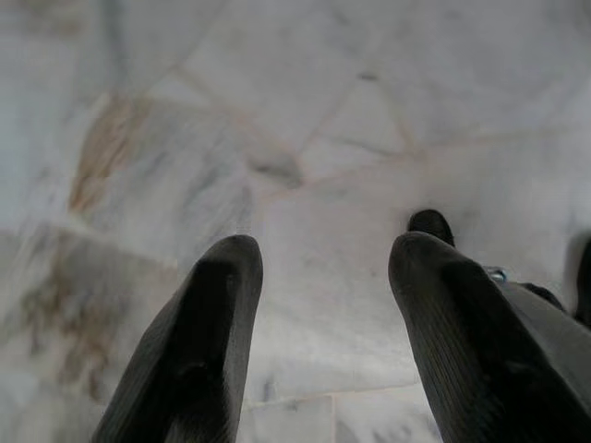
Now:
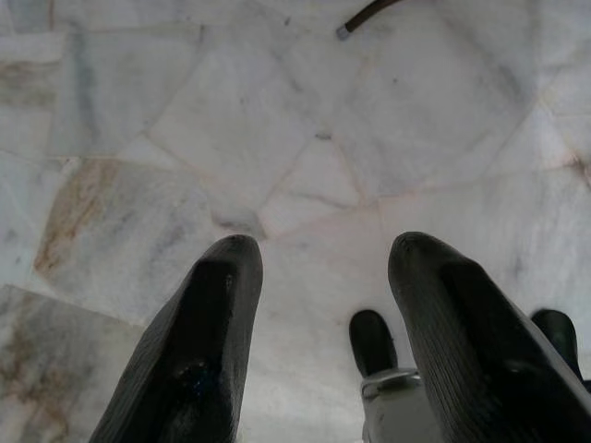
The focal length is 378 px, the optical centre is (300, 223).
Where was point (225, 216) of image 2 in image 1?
[262, 160]
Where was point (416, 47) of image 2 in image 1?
out of view
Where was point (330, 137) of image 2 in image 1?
[376, 77]
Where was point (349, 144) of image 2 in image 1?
[397, 86]
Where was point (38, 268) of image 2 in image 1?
[73, 207]
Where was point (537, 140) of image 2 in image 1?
out of view
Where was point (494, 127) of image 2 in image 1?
[562, 70]
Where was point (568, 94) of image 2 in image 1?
out of view
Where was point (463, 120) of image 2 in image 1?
[527, 61]
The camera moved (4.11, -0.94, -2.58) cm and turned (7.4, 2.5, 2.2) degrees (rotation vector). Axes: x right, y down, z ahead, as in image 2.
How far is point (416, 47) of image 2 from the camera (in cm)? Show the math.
Same point in image 1: out of view, so can't triangulate
Depth by eye ≈ 76.9 cm
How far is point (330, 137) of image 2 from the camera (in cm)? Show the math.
Same point in image 1: (376, 77)
Lens distortion: small
Corrected for the turn = (376, 77) rotated by (-7.4, -2.5, -2.2) degrees = (352, 129)
Parallax in x = 352 − 330 = 22 px
Pixels from centre = 352 − 300 = 52 px
Depth = (focal length × move right − pixels from centre × move ahead) / parallax = (378 × 4.11 − 52 × (-2.58)) / 22 = (1553.58 − (-134.16)) / 22 = 1687.74 / 22 = 76.7 cm
